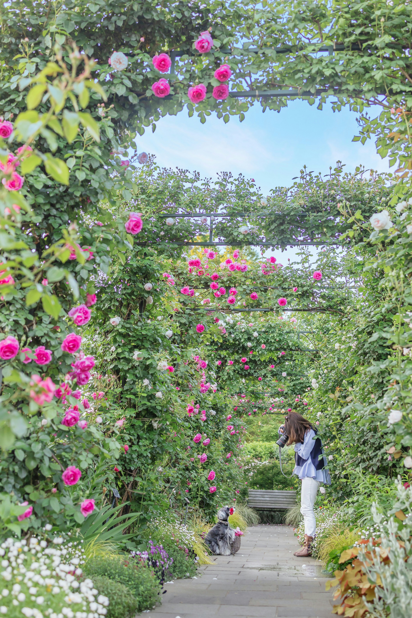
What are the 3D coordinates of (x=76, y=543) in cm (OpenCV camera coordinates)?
(-66, 120, 241)

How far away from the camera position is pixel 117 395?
3771mm

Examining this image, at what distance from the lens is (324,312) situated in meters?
5.93

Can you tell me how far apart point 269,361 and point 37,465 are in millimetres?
7321

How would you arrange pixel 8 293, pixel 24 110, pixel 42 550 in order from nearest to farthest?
pixel 8 293 < pixel 42 550 < pixel 24 110

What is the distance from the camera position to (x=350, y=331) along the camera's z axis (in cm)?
401

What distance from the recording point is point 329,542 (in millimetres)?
4191

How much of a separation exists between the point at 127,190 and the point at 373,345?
2028mm

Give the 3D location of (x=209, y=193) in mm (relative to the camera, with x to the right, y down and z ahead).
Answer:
(40, -1201, 4895)

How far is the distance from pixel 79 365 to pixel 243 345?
6290 mm

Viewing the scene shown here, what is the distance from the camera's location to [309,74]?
2.65 m

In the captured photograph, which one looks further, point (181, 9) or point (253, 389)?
point (253, 389)

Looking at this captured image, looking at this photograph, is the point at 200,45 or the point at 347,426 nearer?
the point at 200,45

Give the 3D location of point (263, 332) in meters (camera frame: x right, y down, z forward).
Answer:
(1.03, 0.41, 8.37)

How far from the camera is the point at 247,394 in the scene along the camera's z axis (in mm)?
10492

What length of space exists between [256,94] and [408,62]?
84 centimetres

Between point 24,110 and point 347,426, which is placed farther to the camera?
point 347,426

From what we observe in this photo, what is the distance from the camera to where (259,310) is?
237 inches

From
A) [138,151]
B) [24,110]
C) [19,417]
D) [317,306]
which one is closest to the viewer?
[19,417]

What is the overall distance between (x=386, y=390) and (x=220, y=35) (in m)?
2.42

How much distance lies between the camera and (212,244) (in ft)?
16.0

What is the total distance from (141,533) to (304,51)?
3.31 m

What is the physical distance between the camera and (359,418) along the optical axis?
3.34 metres
